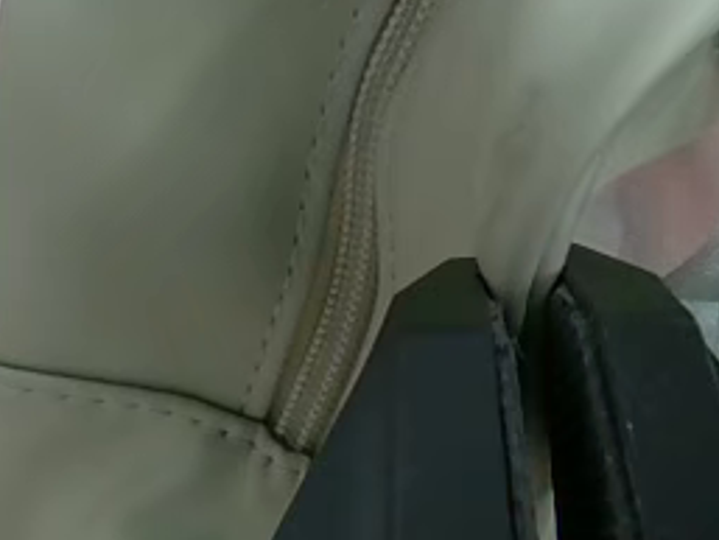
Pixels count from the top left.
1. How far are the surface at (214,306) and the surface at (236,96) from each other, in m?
0.026 meters
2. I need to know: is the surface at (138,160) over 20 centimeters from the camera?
no
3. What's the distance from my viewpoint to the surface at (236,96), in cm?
12.3 centimeters
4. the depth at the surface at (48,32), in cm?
12.7 centimeters
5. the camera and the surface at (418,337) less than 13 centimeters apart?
yes
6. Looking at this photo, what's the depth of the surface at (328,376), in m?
0.131 meters
